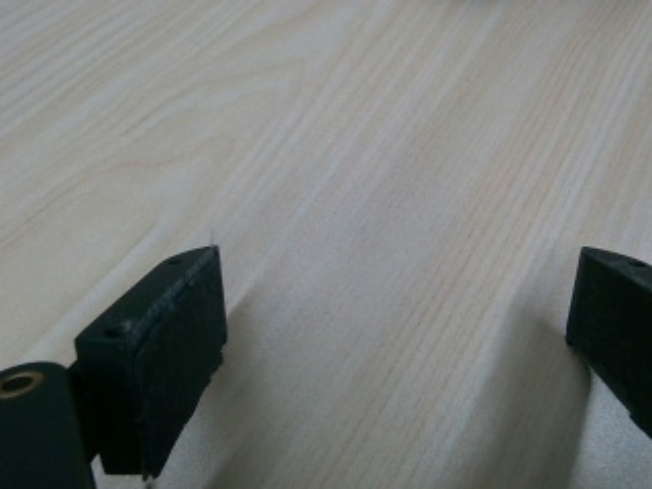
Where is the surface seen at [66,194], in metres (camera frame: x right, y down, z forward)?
(-0.071, -0.014, 0.127)

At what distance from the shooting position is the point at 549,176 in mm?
120

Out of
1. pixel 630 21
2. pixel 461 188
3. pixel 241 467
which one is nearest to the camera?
pixel 241 467

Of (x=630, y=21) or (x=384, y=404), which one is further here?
(x=630, y=21)

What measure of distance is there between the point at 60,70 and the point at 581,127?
0.168 meters

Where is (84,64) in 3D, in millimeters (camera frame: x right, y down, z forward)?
(-80, -60, 153)

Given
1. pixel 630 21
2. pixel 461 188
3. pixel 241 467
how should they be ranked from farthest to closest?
1. pixel 630 21
2. pixel 461 188
3. pixel 241 467

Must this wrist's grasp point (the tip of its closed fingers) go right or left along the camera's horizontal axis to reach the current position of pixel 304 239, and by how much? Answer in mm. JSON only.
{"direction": "left", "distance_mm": 23}

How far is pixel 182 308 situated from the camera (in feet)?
0.242

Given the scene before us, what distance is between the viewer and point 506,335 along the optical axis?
0.327 feet

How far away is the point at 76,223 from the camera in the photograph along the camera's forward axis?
123 millimetres

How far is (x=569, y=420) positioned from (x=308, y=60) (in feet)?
0.422

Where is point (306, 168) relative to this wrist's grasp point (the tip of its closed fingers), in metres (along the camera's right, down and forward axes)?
(-0.023, -0.029, 0.014)

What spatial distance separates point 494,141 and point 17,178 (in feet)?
0.450

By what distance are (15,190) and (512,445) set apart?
14.3 centimetres

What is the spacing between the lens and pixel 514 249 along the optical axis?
0.360ft

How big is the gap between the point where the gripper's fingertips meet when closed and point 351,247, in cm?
1.3

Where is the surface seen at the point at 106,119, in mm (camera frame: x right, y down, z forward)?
(-67, -38, 140)

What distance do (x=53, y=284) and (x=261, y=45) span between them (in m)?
0.098

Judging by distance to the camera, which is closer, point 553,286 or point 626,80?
point 553,286

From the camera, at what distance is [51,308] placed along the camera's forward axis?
0.365 feet

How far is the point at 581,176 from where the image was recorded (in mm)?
119

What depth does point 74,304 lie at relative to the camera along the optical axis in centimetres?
11.1

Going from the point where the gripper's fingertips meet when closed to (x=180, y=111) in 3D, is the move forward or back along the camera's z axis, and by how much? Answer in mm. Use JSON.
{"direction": "forward", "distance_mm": 28}

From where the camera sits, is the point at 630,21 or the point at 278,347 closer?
the point at 278,347

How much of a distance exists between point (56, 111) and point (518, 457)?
6.30 inches

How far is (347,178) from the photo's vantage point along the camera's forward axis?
0.406 ft
